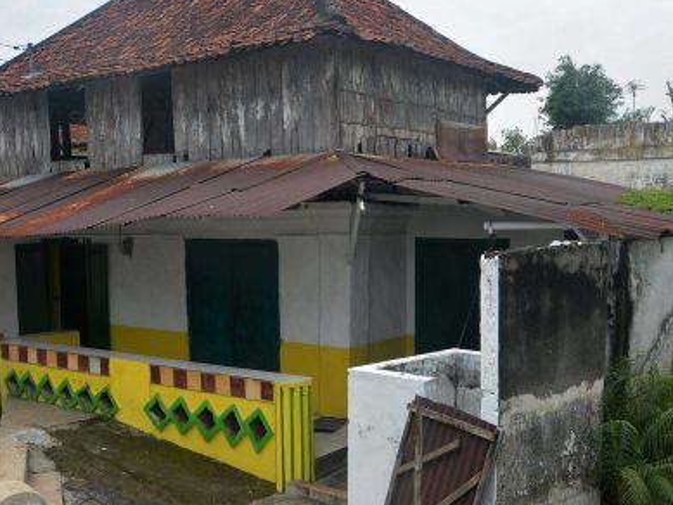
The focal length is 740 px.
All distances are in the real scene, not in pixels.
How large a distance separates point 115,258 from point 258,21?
13.3 feet

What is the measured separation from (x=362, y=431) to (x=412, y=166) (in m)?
3.92

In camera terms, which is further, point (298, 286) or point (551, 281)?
point (298, 286)

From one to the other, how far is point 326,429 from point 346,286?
1575mm

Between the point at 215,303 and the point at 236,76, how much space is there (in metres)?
2.96

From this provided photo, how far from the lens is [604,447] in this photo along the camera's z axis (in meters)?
5.98

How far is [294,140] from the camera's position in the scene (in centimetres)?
911

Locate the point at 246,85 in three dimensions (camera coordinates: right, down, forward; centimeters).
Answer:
(-115, -214, 951)

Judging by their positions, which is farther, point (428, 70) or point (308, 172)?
point (428, 70)

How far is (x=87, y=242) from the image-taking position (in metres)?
11.6

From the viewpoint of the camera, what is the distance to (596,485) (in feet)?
19.4

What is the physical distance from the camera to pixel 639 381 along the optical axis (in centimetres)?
638

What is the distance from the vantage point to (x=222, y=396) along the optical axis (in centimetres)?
721

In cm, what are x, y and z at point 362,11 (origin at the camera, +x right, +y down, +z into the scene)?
(36, -334, 1020)

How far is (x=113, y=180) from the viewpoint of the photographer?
10.1 metres

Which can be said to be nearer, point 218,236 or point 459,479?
point 459,479

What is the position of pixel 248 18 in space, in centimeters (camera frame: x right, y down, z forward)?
(-119, -318, 1007)

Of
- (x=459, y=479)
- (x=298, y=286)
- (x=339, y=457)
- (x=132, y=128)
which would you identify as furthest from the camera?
(x=132, y=128)

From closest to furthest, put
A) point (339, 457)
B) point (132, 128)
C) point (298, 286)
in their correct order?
point (339, 457), point (298, 286), point (132, 128)

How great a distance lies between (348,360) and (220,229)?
8.27 ft

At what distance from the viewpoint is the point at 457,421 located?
498 centimetres

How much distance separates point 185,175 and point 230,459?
3.67 meters

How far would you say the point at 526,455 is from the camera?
17.0 ft
